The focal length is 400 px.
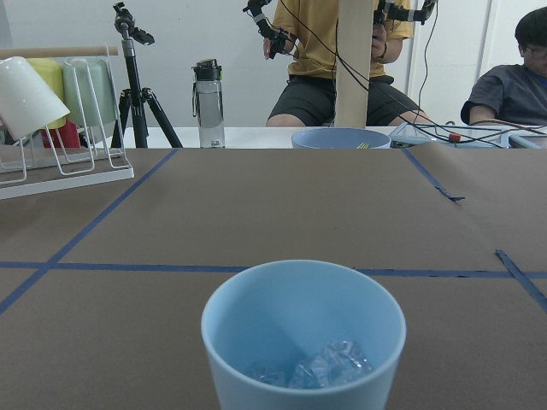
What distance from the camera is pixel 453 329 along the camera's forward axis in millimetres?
270

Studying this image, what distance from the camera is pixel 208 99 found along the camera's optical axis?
1016 mm

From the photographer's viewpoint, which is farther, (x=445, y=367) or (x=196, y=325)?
(x=196, y=325)

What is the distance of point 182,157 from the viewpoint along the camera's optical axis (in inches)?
26.09

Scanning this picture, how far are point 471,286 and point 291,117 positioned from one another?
3.853 feet

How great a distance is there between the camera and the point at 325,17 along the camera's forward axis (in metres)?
1.607

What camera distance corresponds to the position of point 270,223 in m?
0.427

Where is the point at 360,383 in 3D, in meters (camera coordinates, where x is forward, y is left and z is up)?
(0.120, -0.026, -0.053)

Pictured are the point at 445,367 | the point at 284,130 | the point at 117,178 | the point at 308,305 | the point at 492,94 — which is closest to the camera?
the point at 308,305

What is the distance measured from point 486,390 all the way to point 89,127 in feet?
1.891

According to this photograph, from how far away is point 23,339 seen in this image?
0.267 metres

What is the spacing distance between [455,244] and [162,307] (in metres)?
0.270

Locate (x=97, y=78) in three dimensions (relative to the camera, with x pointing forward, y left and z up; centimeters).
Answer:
(54.6, 24.3, 17.8)

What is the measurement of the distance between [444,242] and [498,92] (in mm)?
1528

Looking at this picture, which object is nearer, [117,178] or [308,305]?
[308,305]

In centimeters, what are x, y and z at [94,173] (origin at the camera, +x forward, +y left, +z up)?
(57.8, 26.1, 4.9)

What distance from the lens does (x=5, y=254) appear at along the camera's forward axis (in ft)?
1.224

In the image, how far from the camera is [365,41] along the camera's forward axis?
1.173 meters

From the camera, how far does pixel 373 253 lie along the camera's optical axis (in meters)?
0.365

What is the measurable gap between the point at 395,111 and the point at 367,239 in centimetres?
116.8

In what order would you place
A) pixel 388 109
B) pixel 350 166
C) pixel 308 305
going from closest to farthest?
1. pixel 308 305
2. pixel 350 166
3. pixel 388 109

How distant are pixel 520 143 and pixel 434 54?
158.5 centimetres

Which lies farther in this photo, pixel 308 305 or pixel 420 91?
pixel 420 91
